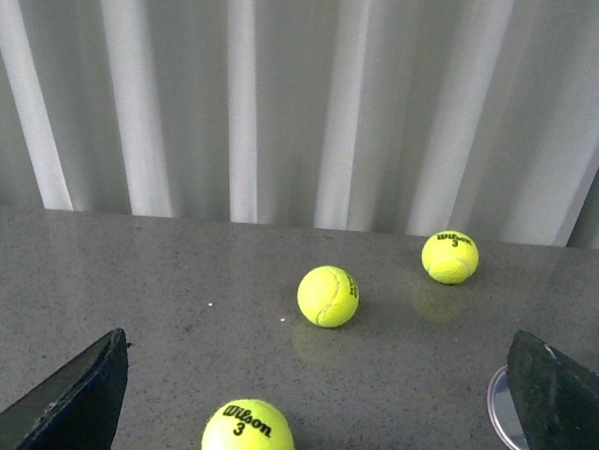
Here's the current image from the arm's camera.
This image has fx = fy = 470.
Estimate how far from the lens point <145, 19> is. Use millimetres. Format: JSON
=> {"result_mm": 572}
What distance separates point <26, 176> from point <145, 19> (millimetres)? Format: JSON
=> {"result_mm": 330}
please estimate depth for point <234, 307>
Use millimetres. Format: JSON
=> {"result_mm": 535}
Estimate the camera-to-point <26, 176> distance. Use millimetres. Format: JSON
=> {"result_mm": 712}
